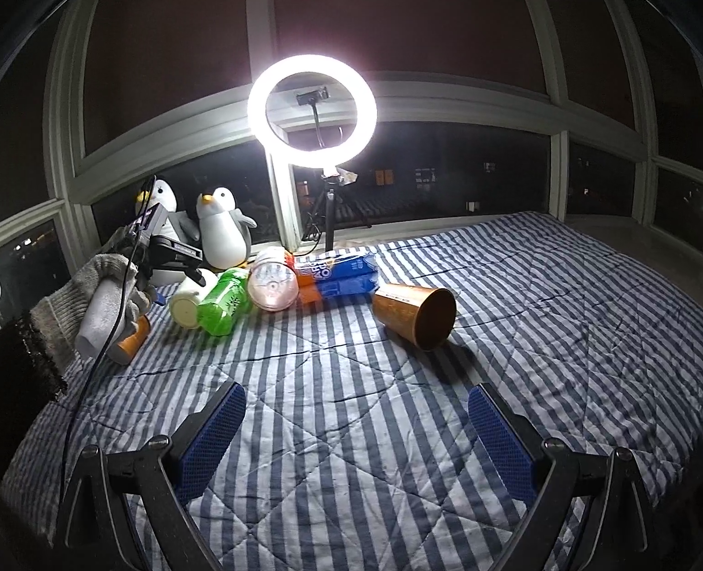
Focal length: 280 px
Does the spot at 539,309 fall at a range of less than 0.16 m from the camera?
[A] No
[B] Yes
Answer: [A]
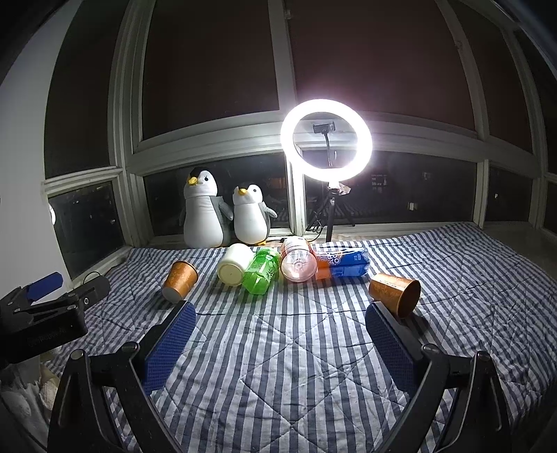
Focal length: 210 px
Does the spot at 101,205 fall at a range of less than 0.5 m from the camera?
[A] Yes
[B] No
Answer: [B]
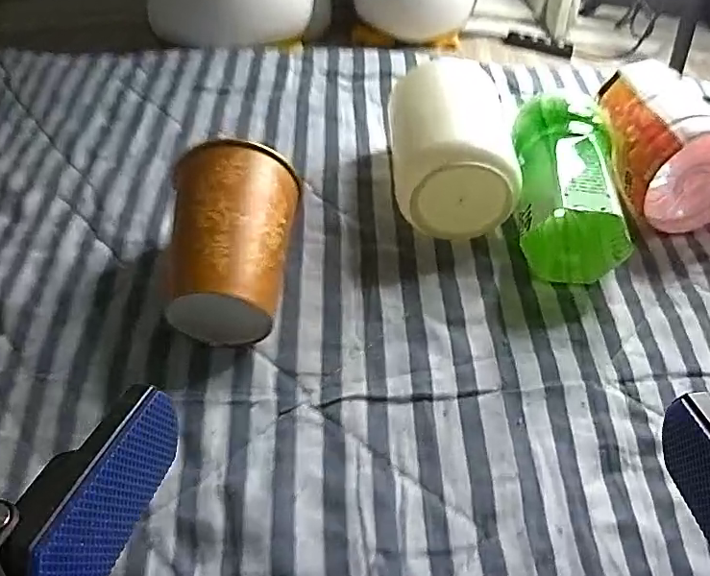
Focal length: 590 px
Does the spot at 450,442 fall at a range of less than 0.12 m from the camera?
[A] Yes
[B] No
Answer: [B]
